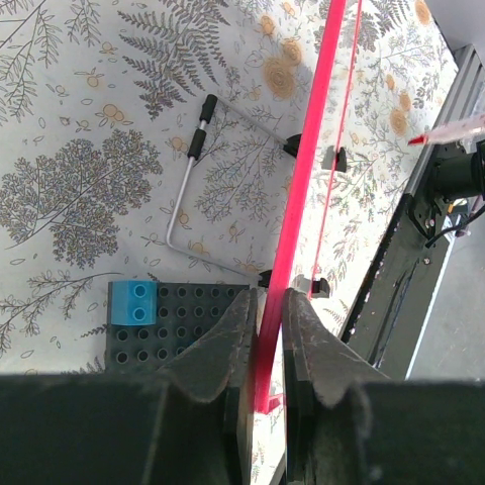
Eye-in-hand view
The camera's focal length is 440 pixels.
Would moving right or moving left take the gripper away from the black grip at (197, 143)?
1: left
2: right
2
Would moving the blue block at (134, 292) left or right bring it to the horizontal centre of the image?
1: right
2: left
1
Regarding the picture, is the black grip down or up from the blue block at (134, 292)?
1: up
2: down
1
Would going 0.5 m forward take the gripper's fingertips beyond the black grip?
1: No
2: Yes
2
